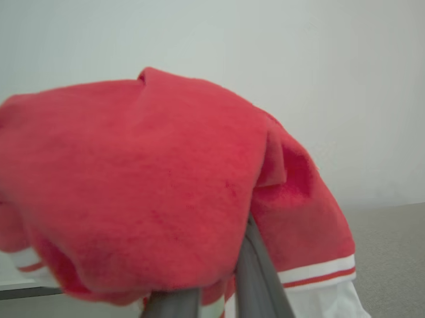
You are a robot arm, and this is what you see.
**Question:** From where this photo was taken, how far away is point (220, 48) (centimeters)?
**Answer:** 59.2 centimeters

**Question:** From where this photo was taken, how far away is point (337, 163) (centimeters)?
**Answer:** 75.2 centimeters

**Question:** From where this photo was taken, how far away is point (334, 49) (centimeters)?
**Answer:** 64.5 centimeters

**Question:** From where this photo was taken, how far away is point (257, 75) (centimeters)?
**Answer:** 62.8 centimeters

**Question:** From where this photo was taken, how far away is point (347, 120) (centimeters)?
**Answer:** 71.3 centimeters

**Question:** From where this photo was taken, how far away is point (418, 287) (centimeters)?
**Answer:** 28.9 centimeters

